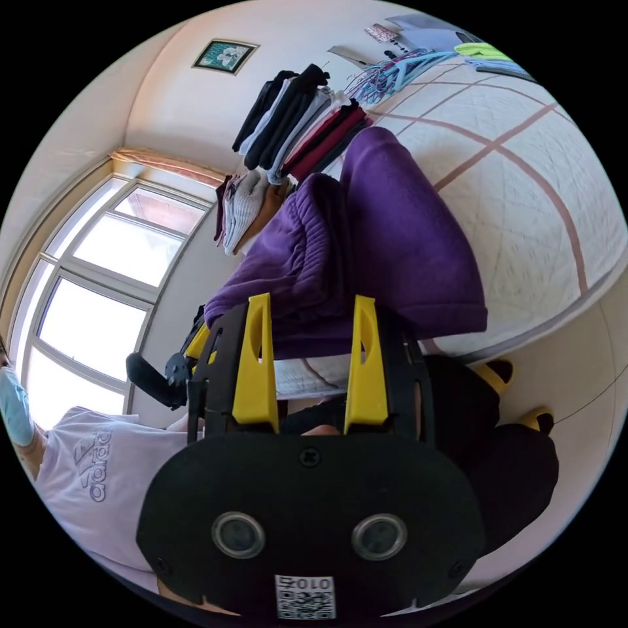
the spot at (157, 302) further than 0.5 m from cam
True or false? True.
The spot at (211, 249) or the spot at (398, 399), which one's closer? The spot at (398, 399).
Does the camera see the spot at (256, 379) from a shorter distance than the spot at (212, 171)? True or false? True.
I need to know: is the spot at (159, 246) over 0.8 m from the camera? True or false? True.
